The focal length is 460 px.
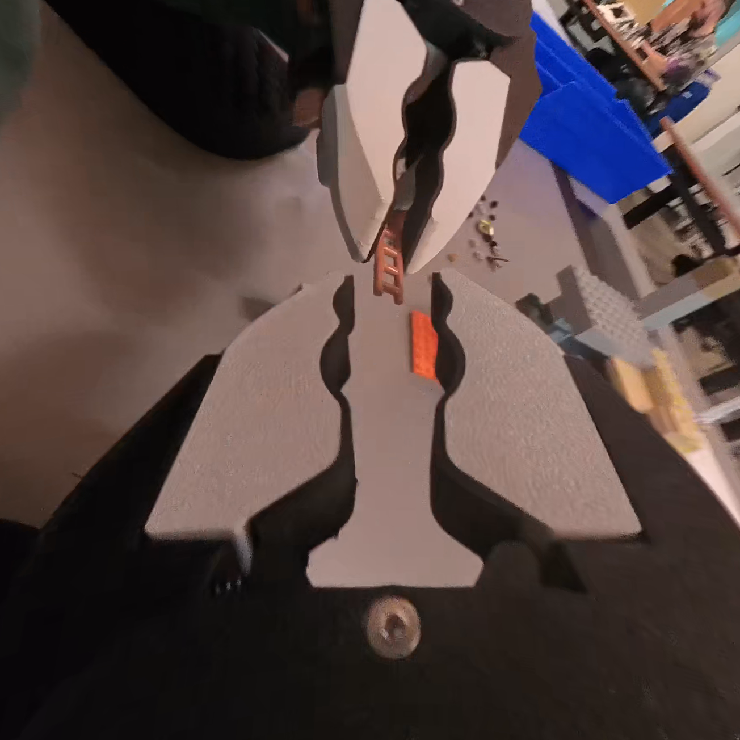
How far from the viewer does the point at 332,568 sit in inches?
8.29

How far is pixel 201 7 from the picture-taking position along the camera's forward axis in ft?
0.780

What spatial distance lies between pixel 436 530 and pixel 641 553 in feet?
0.639

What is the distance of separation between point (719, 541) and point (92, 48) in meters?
0.340

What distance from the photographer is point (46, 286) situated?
7.33 inches

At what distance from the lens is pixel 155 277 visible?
0.702 feet

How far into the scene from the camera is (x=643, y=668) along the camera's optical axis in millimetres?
50

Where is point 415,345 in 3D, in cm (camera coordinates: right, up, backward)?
(2.9, 1.9, -29.3)

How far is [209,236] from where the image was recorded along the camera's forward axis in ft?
0.786

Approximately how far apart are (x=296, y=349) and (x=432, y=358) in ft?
0.687

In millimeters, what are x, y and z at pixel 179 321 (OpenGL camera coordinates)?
(-87, 25, -212)

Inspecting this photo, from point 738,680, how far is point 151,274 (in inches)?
8.97

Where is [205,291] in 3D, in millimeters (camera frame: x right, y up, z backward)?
(-81, 41, -226)

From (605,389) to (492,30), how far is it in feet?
0.494

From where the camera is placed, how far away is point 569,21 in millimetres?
3107

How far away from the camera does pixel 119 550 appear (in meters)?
0.066

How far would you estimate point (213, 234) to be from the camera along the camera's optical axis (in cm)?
24.1

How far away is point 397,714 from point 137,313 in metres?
0.195
